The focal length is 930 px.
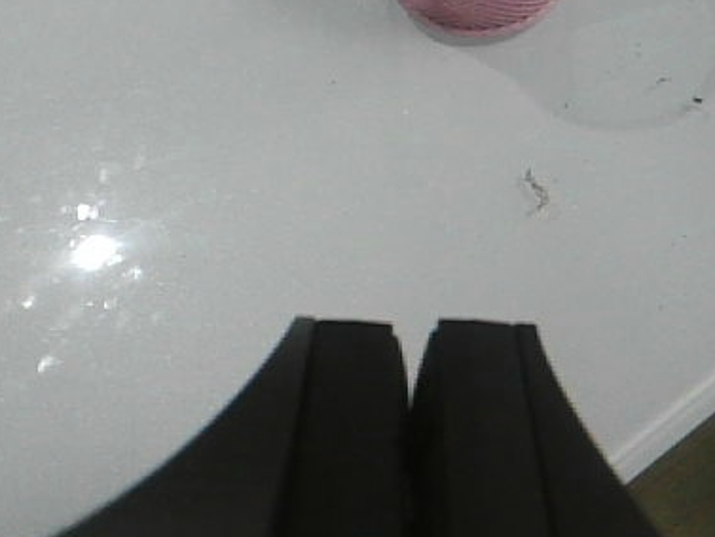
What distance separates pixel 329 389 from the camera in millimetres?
101

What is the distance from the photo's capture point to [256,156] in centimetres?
38.3

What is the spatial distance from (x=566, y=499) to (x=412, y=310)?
267 millimetres

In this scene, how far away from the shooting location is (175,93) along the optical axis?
1.310 feet

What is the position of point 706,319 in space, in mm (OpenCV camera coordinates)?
(126, 19, 333)

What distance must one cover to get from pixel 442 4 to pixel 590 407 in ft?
0.562

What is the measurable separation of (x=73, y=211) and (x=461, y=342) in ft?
1.000

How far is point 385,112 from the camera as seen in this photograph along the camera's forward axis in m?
0.382

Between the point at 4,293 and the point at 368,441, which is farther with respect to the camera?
the point at 4,293

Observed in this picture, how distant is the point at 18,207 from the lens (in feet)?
1.275

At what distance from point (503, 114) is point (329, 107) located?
73mm

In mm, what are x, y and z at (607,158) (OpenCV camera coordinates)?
(99, -43, 360)

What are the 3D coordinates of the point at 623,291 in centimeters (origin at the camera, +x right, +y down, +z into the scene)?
(9.8, 0.8, 34.1)

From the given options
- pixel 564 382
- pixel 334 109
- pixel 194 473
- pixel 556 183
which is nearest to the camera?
pixel 194 473

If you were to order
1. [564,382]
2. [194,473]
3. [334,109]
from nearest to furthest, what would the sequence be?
[194,473] → [564,382] → [334,109]

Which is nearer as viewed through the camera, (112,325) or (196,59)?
(112,325)

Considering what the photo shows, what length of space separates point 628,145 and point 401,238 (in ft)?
0.321

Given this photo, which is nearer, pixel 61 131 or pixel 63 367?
pixel 63 367

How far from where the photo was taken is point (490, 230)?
0.357 m

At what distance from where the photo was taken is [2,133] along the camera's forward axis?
403mm

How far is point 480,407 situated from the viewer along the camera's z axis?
0.096 m

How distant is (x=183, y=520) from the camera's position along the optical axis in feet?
0.252

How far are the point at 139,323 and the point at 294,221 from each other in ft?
0.229
